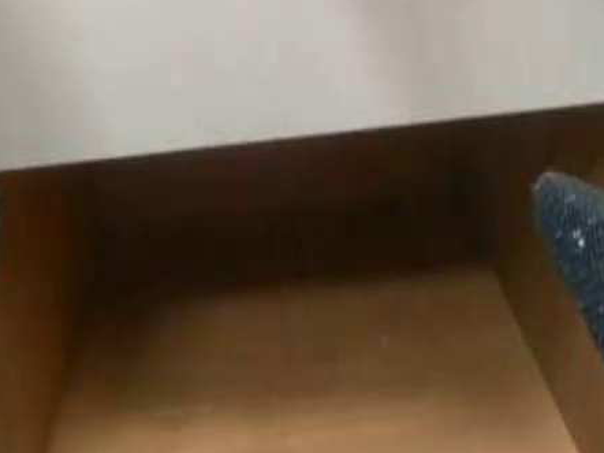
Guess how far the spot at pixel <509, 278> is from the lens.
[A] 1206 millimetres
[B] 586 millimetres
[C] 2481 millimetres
B
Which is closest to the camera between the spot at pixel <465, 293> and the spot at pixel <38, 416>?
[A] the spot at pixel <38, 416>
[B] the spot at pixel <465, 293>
A
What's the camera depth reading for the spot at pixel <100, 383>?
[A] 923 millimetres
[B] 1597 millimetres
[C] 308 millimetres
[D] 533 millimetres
D
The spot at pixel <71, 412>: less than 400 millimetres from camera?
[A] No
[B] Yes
A
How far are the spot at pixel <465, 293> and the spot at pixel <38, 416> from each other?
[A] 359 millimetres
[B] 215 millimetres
A
